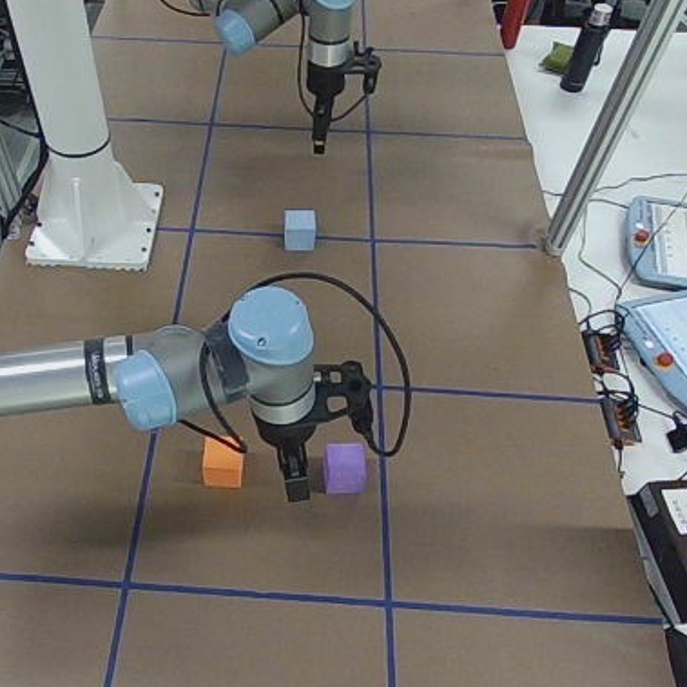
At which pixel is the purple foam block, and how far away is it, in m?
(345, 463), 1.073 m
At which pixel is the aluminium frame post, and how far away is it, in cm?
(669, 6), 102.1 cm
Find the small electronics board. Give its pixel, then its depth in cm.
(617, 396), 130.1 cm
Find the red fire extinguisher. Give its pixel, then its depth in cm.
(519, 0), 200.2 cm
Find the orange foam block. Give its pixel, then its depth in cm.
(222, 464), 107.0 cm
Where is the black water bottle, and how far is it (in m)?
(588, 51), 1.912 m
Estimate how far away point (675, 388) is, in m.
1.32
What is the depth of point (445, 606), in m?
1.00
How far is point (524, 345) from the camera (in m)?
1.29
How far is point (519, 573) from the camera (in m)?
1.03
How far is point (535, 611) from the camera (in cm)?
100.1
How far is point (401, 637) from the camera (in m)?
0.98
